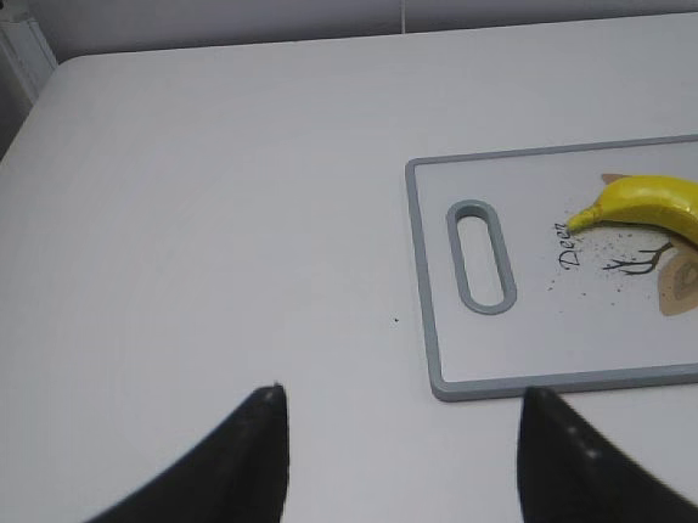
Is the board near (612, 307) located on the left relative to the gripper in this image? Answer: No.
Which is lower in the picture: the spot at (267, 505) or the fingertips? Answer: The spot at (267, 505).
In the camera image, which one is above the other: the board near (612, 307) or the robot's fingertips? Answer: The board near (612, 307).
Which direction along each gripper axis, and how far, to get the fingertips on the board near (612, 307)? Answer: Right: 14.4 centimeters, down: 9.1 centimeters, forward: 27.1 centimeters.
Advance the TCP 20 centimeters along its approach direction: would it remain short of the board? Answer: Yes.
